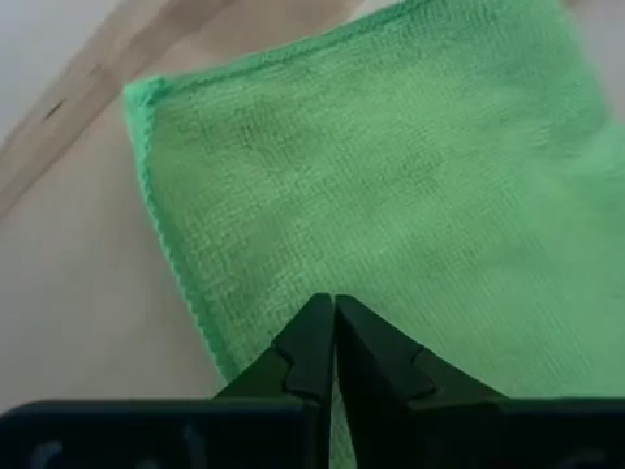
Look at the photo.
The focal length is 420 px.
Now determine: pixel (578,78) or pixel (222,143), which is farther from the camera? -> Pixel (578,78) is further.
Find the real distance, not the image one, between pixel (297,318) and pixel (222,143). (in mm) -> Estimated: 52 millimeters.
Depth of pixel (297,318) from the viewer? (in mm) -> 90 millimeters.
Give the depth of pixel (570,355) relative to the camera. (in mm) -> The depth is 129 millimeters.
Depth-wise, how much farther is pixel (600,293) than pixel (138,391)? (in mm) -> Something like 38 millimeters.
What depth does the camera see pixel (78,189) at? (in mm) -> That's 106 millimeters.
